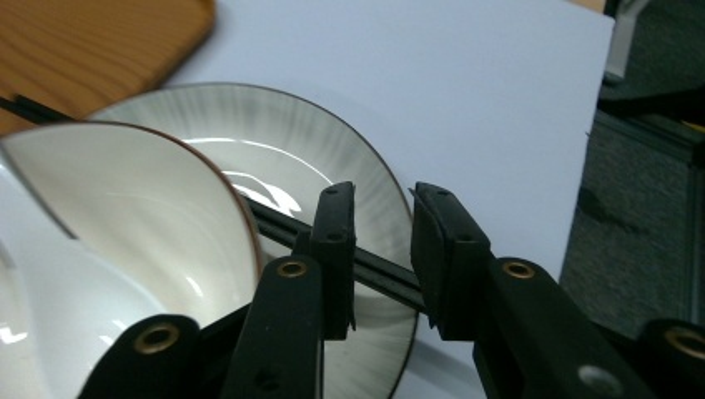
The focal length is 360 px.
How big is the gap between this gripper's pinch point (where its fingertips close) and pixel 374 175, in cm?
5.2

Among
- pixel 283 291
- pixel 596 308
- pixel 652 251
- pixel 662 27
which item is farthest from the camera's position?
pixel 662 27

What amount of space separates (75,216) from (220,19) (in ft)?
0.55

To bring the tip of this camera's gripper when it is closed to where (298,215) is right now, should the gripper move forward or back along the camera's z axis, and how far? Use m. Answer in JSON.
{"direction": "forward", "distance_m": 0.059}

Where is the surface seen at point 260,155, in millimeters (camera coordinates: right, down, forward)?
(-46, -22, 182)

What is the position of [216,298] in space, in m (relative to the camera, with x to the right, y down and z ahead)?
(-0.053, 0.039, 0.140)

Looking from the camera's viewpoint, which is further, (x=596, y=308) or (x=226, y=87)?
(x=596, y=308)

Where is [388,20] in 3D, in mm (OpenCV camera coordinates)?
(25, -122, 246)

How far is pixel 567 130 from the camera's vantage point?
215mm

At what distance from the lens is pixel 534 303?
0.06 meters

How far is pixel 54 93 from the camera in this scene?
0.20 meters

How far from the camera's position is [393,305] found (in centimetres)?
14.0

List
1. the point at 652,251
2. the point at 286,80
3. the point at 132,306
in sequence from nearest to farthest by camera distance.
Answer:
the point at 132,306 < the point at 286,80 < the point at 652,251

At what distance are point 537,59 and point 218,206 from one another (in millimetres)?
230

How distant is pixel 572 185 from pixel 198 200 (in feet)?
0.62

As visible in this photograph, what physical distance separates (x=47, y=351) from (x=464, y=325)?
131 millimetres

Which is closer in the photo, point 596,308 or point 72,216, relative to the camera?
point 72,216

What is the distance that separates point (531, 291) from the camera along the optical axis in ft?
0.21

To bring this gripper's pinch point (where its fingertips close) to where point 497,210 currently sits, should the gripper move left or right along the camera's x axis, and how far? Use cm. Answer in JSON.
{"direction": "right", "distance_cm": 6.8}

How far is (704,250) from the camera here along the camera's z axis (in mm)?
870

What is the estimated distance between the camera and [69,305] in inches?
4.62

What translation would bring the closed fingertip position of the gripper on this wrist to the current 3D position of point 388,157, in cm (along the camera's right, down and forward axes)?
(1.1, -3.0, 8.7)

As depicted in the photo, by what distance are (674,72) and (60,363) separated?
1.54 m

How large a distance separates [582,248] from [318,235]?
3.128ft

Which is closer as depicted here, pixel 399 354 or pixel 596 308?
pixel 399 354

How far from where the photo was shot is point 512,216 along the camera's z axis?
18.8 centimetres

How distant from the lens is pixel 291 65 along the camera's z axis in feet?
0.73
